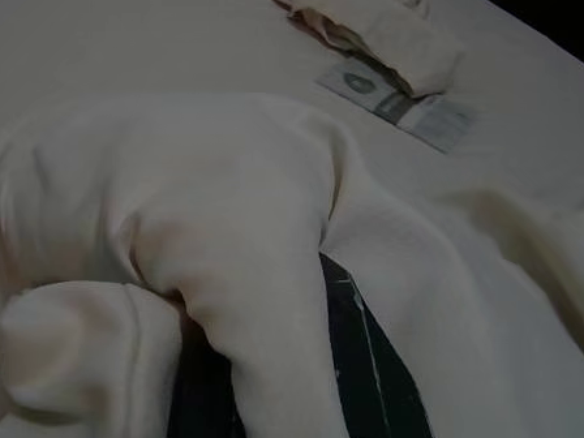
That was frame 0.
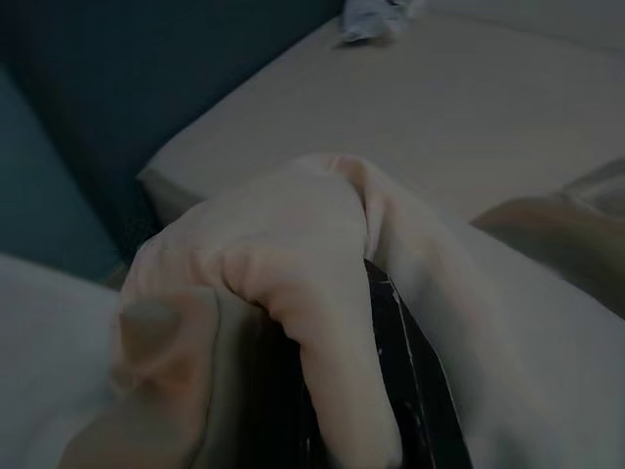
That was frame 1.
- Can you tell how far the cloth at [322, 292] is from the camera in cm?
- The cloth at [322, 292] sits 6.7 cm from the camera.
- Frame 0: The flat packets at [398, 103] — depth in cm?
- The flat packets at [398, 103] are at a depth of 75.8 cm.
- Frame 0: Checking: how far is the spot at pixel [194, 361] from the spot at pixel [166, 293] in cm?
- The actual distance between the spot at pixel [194, 361] and the spot at pixel [166, 293] is close to 1.6 cm.
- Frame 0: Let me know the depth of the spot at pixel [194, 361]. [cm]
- Measured from the camera, the spot at pixel [194, 361] is 7.0 cm away.
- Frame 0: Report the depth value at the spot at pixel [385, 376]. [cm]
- Relative to the camera, the spot at pixel [385, 376] sits at a depth of 7.0 cm.
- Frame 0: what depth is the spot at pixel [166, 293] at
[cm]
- The spot at pixel [166, 293] has a depth from the camera of 8.2 cm.
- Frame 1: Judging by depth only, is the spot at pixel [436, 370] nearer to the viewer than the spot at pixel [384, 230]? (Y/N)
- Y
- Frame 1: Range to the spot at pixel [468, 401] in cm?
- The camera is separated from the spot at pixel [468, 401] by 7.0 cm.
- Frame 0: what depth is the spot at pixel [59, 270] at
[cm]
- The scene depth at the spot at pixel [59, 270] is 13.2 cm.
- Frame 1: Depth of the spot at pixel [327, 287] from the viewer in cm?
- The range from the camera to the spot at pixel [327, 287] is 6.9 cm.
